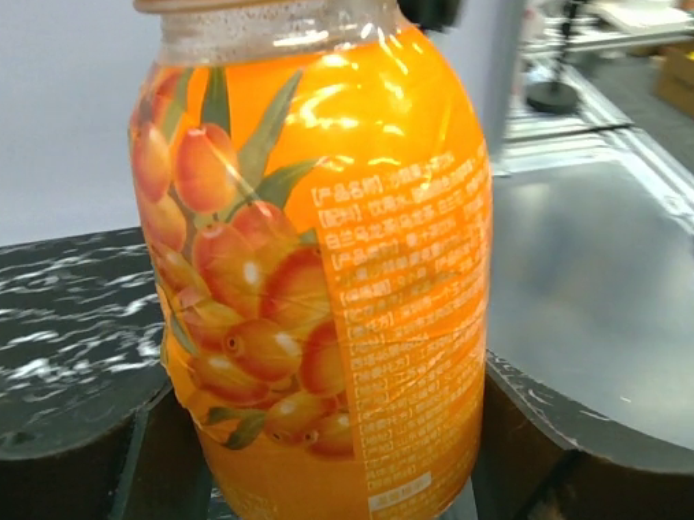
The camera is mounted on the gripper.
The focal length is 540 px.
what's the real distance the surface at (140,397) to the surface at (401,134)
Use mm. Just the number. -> 65
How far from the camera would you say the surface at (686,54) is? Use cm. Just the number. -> 262.9
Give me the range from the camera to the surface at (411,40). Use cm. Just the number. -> 8.1
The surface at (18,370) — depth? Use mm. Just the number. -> 645
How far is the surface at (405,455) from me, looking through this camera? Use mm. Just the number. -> 92
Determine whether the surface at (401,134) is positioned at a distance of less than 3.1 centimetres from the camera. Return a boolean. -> False
